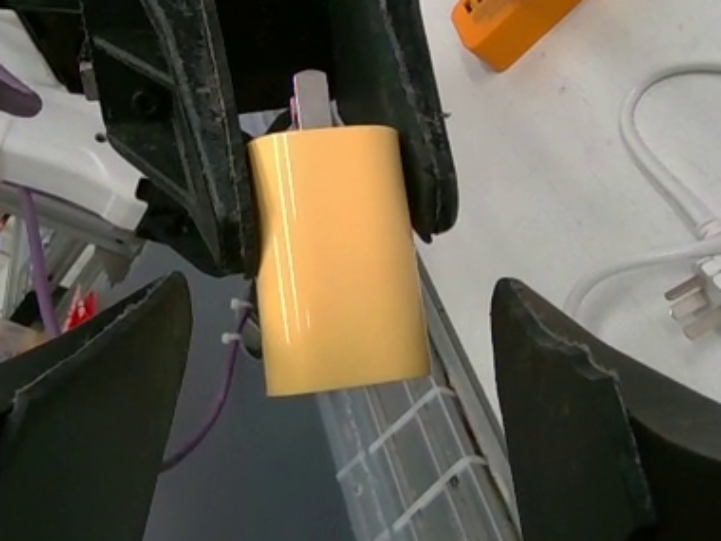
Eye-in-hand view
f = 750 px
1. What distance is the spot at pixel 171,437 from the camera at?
64.5cm or so.
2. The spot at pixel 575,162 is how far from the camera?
Its depth is about 40.2cm.
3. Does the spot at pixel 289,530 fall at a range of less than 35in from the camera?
Yes.
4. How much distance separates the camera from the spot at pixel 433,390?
About 43.1cm from the camera.
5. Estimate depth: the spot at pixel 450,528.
I'd estimate 39.1cm.
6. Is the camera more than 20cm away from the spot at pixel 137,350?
No.
